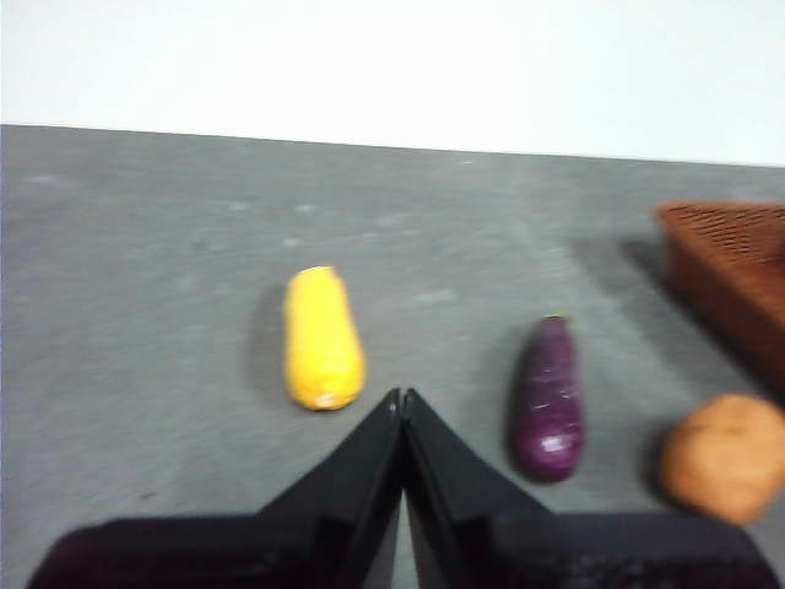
Width-wise, the yellow corn cob comes in at 4.4 centimetres.
Seen from the camera, the yellow corn cob lies at a depth of 32.2 centimetres.
Along the camera's viewing axis, the purple eggplant is 30.1 centimetres out.
